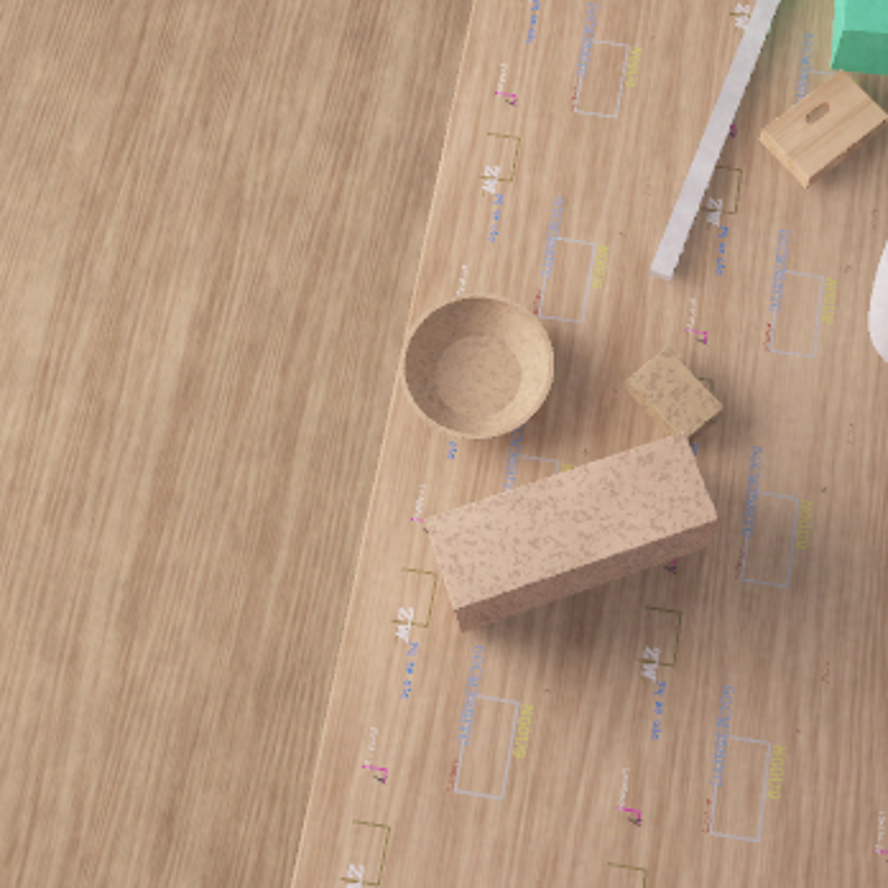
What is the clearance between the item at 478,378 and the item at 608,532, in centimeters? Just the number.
5

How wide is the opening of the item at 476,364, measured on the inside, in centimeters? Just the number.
9

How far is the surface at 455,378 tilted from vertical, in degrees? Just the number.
90

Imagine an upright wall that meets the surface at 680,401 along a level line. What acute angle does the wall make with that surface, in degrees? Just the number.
90

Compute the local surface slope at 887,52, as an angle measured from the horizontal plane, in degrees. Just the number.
90

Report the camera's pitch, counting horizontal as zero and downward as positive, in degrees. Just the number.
73

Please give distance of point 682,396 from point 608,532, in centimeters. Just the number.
12

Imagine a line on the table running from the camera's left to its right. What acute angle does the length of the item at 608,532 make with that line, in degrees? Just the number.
18

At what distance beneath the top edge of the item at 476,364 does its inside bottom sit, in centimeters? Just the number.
2

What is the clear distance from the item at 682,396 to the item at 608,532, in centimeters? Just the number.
1

